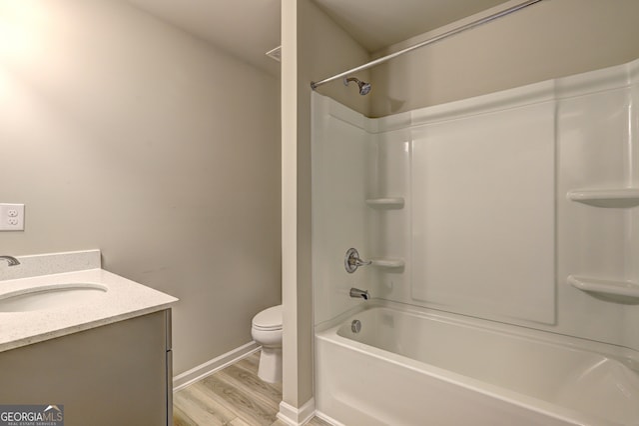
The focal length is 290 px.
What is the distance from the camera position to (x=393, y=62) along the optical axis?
2.19 meters

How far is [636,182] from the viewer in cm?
137

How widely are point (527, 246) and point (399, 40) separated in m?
1.64

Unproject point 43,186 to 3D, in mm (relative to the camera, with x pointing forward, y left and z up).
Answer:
(1471, 1395, 134)

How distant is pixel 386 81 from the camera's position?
2219mm

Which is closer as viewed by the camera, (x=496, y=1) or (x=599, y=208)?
(x=599, y=208)

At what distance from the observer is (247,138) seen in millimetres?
2424

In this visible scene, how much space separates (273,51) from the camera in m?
2.13

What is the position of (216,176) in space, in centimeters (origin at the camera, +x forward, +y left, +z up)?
(221, 78, 28)

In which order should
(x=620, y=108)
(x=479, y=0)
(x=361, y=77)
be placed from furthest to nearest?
(x=361, y=77), (x=479, y=0), (x=620, y=108)

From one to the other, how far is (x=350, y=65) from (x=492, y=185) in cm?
124

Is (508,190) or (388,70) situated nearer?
(508,190)

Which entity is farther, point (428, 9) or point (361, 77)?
point (361, 77)

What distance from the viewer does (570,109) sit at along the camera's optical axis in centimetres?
153

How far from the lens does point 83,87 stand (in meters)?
1.59

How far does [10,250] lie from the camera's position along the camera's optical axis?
4.51ft

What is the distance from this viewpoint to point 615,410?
122 cm

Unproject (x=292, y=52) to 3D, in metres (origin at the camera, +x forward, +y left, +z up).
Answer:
(1.61, 0.15, 0.89)

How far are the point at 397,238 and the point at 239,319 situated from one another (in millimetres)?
1424

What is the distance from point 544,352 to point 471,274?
0.51m

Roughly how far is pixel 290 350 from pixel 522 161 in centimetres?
169

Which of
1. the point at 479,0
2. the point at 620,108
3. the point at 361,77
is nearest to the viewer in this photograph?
the point at 620,108

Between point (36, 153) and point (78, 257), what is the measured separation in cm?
56
